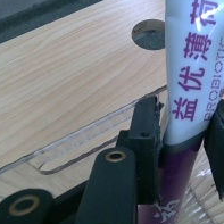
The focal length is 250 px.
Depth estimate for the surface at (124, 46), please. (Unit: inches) 10.9 inches
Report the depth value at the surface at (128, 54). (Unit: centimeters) 27.0 centimeters
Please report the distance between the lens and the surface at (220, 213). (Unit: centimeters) 18.3 centimeters
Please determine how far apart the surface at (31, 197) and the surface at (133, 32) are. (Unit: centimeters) 25.4 centimeters
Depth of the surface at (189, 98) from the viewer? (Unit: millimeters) 78 millimeters
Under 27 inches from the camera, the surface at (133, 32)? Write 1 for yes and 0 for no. 1
